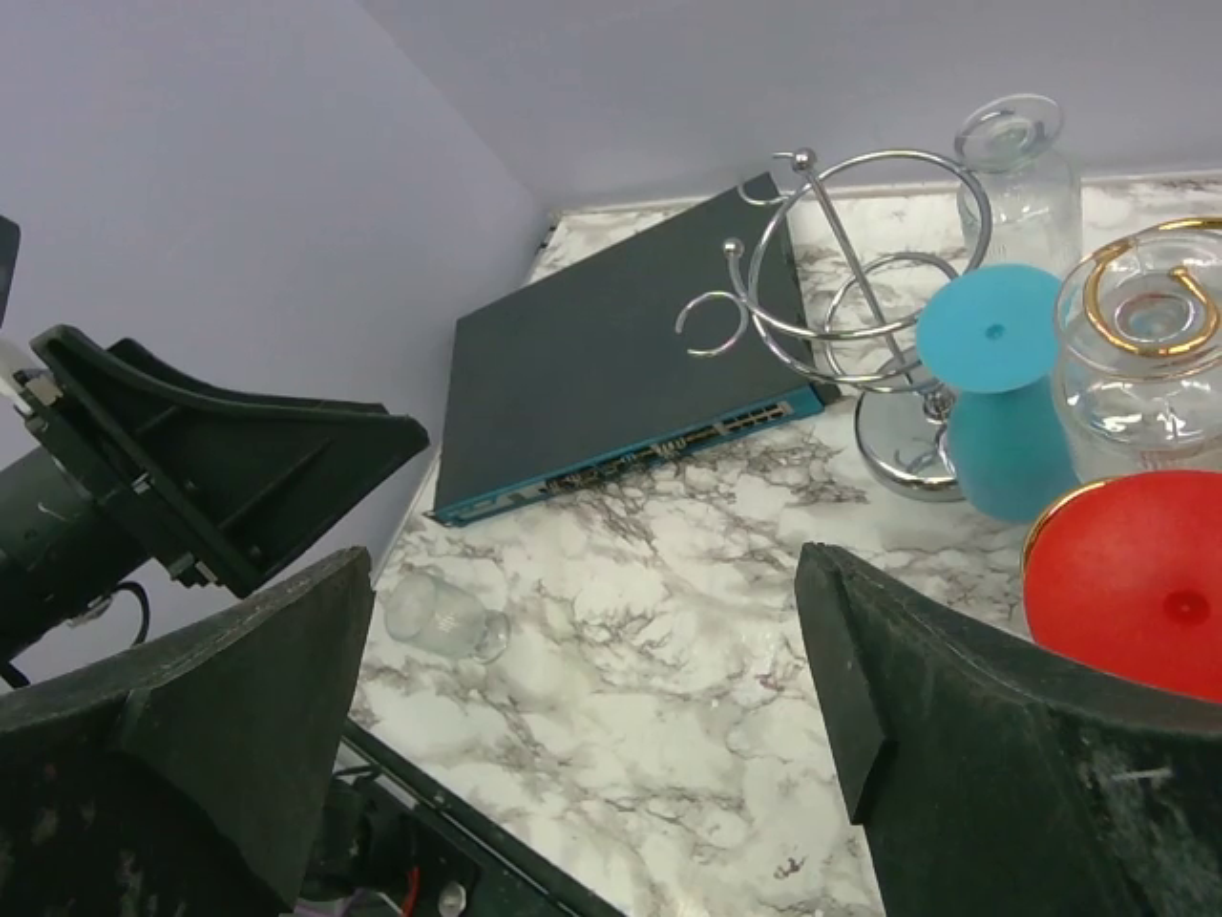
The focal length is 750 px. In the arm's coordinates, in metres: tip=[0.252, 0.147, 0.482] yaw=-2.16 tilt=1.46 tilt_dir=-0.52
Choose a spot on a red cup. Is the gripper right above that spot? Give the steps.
Red cup: at (1121, 562)
Spot straight below the gripper: (978, 824)
Gap right in the picture ≈ 0.098 m
Gap up in the picture ≈ 0.025 m
Picture right, in the arm's axes = (cos(yaw), sin(yaw)) = (cos(-2.16), sin(-2.16)) = (-0.556, -0.831)
Picture up, in the arm's axes = (-sin(yaw), cos(yaw)) = (0.831, -0.556)
Move = gap right × picture right + gap up × picture up = 0.098 × (-0.556, -0.831) + 0.025 × (0.831, -0.556) = (-0.034, -0.095) m
Target = tip + move = (0.252, 0.147) + (-0.034, -0.095) = (0.218, 0.052) m
Length of the move = √((-0.034)² + (-0.095)²) = 0.101 m
Lined up (within 0.02 m)? 0.101 ≥ 0.02, so no
